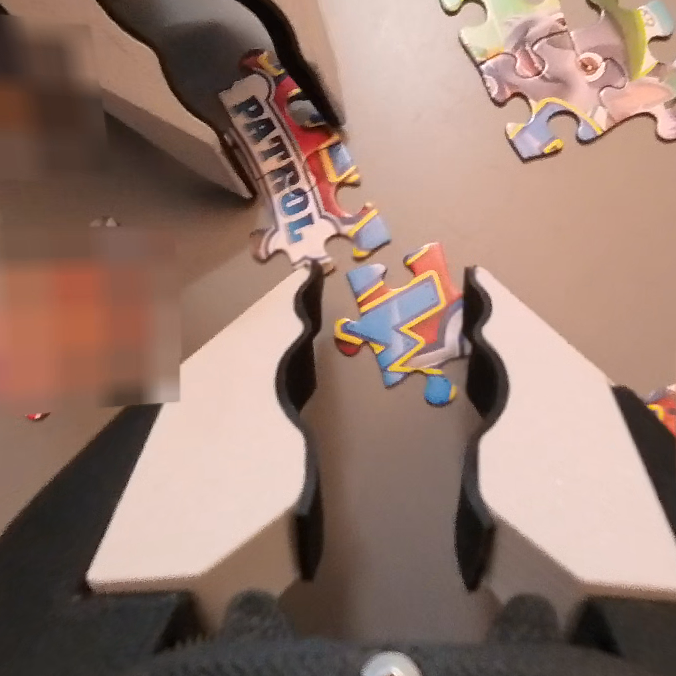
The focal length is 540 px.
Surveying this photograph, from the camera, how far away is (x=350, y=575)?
159mm

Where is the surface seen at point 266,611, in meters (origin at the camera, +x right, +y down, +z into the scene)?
(-0.007, 0.030, 0.061)

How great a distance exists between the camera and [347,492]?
16.3cm

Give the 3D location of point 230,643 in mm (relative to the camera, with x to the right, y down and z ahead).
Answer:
(-10, 31, 57)

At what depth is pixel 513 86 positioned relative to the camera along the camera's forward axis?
17.3 cm

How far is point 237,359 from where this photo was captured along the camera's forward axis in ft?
0.329

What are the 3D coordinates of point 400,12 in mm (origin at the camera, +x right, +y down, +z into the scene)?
(24, -116, 186)

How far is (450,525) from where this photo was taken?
156mm

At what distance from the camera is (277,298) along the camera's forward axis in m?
0.118

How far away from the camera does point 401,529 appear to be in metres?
0.158

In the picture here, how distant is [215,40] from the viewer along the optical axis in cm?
19.6

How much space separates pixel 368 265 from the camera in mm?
173
